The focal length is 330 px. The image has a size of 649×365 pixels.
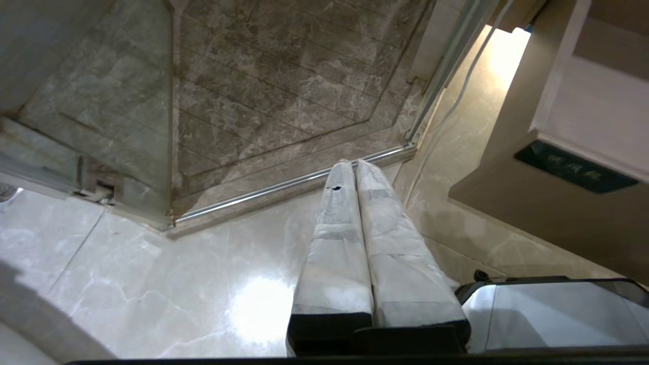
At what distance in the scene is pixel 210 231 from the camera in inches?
29.33

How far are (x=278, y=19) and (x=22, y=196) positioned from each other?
0.760 metres

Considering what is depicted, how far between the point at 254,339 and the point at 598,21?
2.874 ft

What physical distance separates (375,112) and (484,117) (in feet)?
0.916

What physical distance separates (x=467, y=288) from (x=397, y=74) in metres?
0.558

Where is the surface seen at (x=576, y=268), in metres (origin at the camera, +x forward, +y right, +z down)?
(0.729, 0.558, 0.178)

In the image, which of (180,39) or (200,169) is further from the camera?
(180,39)

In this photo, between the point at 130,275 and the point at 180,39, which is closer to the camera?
the point at 130,275

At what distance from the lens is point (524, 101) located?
0.442 m

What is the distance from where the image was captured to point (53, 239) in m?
0.750

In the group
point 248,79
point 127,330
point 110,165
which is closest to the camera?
point 110,165

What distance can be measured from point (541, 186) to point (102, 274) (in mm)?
843

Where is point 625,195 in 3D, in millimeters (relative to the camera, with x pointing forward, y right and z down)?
(333, 305, 7)

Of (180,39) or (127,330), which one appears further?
(180,39)

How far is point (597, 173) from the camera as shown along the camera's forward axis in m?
0.321

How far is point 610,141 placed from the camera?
52.4 cm

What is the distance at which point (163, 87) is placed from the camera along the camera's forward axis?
0.762 metres

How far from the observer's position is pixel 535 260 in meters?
0.734

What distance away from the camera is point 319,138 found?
0.787 meters

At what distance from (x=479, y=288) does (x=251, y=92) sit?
0.657 meters

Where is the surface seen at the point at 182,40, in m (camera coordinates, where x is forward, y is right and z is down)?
(0.872, -0.377, -0.395)

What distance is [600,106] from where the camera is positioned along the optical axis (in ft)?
1.771

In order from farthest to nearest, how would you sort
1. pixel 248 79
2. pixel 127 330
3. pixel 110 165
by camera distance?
pixel 248 79 → pixel 127 330 → pixel 110 165
